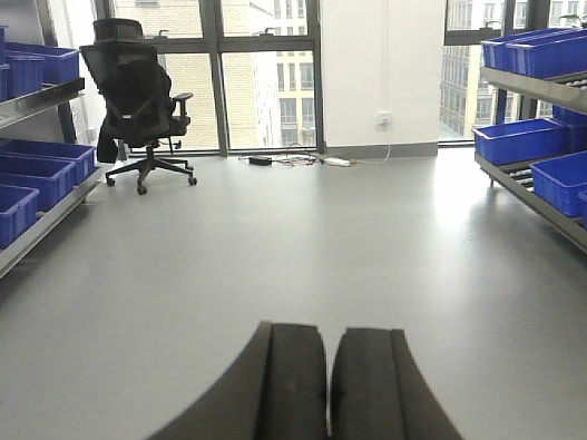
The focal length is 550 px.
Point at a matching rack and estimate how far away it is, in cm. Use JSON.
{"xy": [18, 103], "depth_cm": 240.3}
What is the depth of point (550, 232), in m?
2.80
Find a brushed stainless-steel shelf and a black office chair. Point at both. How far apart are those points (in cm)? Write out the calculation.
Brushed stainless-steel shelf: at (586, 99), depth ~ 215.5 cm
Black office chair: at (142, 100), depth ~ 359.2 cm
Offset across the image ~ 220.9 cm
Depth offset = 359.2 - 215.5 = 143.7 cm
Distance = sqrt(offset across the image**2 + depth offset**2) = sqrt(220.9**2 + 143.7**2) = 263.5 cm
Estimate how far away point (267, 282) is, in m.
2.34
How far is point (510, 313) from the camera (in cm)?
205.1
